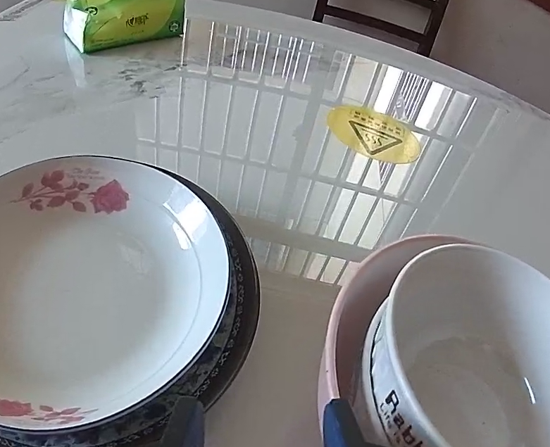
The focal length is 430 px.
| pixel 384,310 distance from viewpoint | 13.8 cm |
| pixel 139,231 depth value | 23.8 cm |
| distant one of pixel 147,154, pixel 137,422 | pixel 147,154 |
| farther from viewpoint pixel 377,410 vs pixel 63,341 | pixel 63,341 |
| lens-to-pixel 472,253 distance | 17.1 cm |
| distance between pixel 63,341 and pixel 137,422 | 6.3 cm |
